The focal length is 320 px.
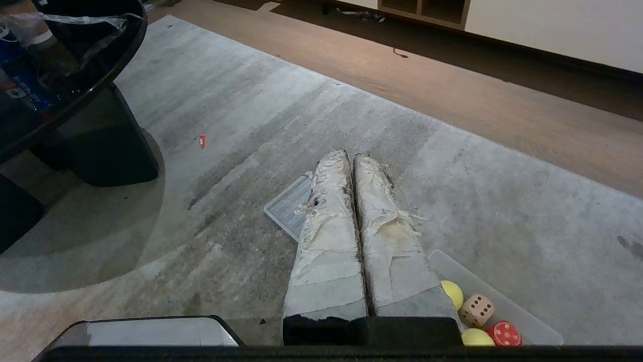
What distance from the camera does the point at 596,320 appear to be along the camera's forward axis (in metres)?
0.636

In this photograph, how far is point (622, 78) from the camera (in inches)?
41.33

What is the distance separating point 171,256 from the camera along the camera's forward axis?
0.840m

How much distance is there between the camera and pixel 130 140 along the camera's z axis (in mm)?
883

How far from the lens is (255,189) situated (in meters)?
0.946

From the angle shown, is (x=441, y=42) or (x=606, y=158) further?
(x=441, y=42)

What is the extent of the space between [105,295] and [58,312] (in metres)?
0.114

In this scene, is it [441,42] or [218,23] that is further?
[218,23]

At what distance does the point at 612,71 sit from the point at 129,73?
185.2 cm

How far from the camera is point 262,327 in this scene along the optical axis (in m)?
0.703

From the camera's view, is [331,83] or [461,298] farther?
[331,83]

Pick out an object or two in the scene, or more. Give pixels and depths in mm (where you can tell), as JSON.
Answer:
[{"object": "clear box", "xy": [523, 322]}, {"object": "rug", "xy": [251, 126], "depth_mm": 1125}]

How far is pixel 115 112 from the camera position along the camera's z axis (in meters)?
0.807

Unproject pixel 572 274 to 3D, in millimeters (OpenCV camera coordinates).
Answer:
(544, 200, 693)

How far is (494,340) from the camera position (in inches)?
22.92

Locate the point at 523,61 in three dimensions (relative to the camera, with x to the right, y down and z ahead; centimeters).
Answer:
(74.4, -44.7, 118.0)

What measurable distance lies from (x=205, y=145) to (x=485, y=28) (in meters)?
1.035

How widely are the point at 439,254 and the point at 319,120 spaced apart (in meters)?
0.611
